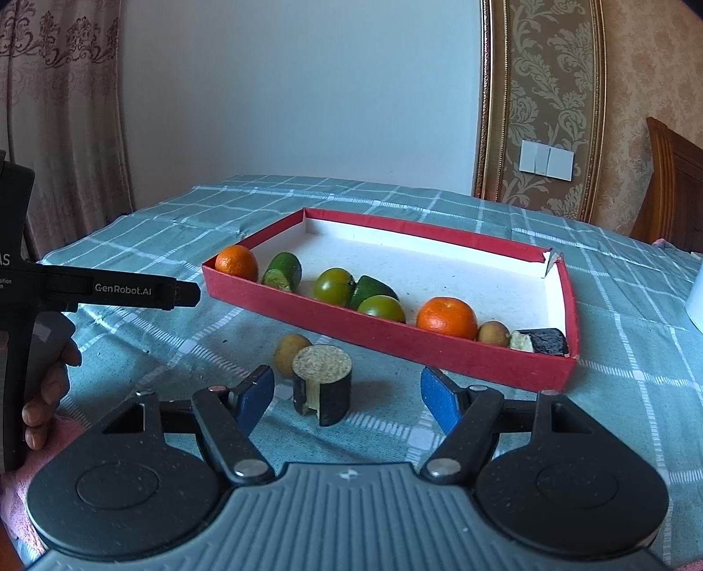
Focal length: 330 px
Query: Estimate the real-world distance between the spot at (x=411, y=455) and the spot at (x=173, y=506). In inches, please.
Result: 5.7 inches
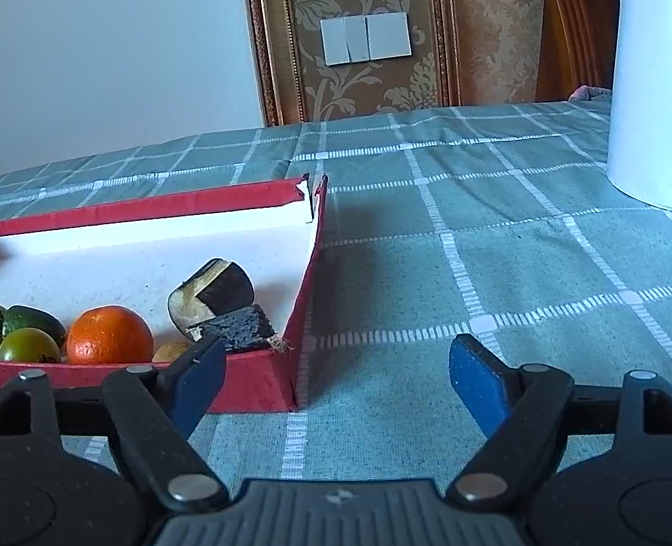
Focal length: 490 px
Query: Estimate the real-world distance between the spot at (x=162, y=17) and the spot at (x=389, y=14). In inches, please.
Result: 16.9 inches
